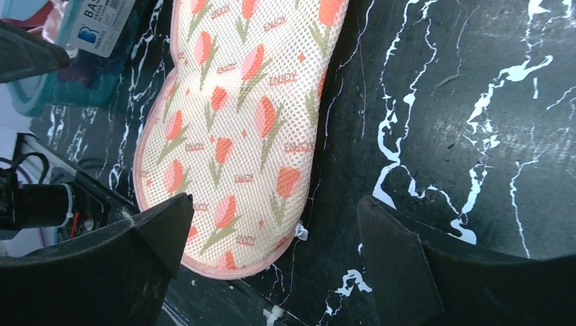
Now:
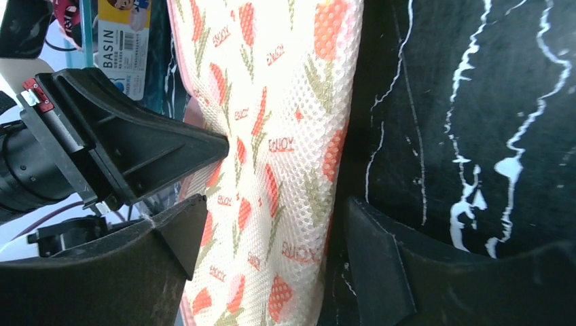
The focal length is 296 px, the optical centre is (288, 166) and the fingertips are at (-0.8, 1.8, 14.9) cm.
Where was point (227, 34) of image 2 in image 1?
[227, 9]
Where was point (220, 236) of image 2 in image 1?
[194, 177]
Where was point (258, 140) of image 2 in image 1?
[254, 81]
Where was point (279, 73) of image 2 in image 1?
[280, 34]
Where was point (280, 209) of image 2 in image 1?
[278, 124]
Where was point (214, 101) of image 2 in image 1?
[195, 62]
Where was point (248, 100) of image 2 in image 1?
[236, 57]
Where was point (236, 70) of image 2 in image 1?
[227, 36]
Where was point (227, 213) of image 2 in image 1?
[200, 155]
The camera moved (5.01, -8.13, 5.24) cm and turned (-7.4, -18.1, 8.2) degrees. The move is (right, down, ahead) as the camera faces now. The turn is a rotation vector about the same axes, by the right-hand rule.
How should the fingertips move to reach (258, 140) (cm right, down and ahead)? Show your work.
In image 1: (254, 81)
Lens distortion: small
Without the rotation = (254, 81) rotated by (7.4, 18.1, -8.2) degrees = (333, 36)
Disparity in y = 36 - 140 = -104 px
Pixels from centre = 36 - 166 = -130 px
Depth = (focal length * move down - pixels from centre * move ahead) / disparity = (296 * (-8.13) - (-130) * 5.24) / (-104) = (-2406.48 - (-681.2)) / (-104) = -1725.28 / (-104) = 16.6 cm
Right of the camera = (x - centre x) * depth / focal length = (258 - 288) * 16.6 / 296 = -1.7 cm
Down from the camera = (y - centre y) * depth / focal length = (140 - 166) * 16.6 / 296 = -1.5 cm
Offset = (right, down, depth) - fingertips = (-1.7, -1.5, 16.6) - (-0.8, 1.8, 14.9) = (-0.9, -3.3, 1.7) cm
Between the fingers? no
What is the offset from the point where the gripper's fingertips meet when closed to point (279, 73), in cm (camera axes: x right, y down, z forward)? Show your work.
In image 1: (280, 34)
Lens distortion: small
Without the rotation = (280, 34) rotated by (7.4, 18.1, -8.2) degrees = (354, -25)
Disparity in y = -25 - 73 = -98 px
Pixels from centre = -25 - 166 = -191 px
Depth = (focal length * move down - pixels from centre * move ahead) / disparity = (296 * (-8.13) - (-191) * 5.24) / (-98) = (-2406.48 - (-1000.84)) / (-98) = -1405.64 / (-98) = 14.3 cm
Right of the camera = (x - centre x) * depth / focal length = (279 - 288) * 14.3 / 296 = -0.4 cm
Down from the camera = (y - centre y) * depth / focal length = (73 - 166) * 14.3 / 296 = -4.5 cm
Offset = (right, down, depth) - fingertips = (-0.4, -4.5, 14.3) - (-0.8, 1.8, 14.9) = (0.4, -6.3, -0.6) cm
Between the fingers? no
